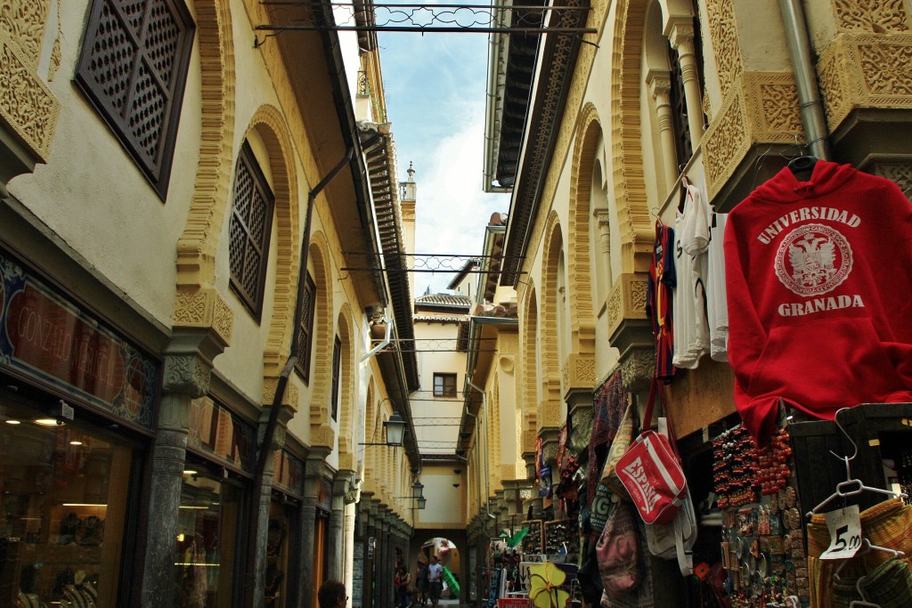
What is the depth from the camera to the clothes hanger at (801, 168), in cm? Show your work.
Edge pixels: (787, 165), (815, 164)
Physical span across the view ≈ 13.8 cm
Span in pixels = sqrt((815 - 787)^2 + (165 - 164)^2) = 28 px
Focal length ≈ 770 px
Depth = focal length * physical span / span in pixels = 770 * 13.8 / 28 = 379.5 cm
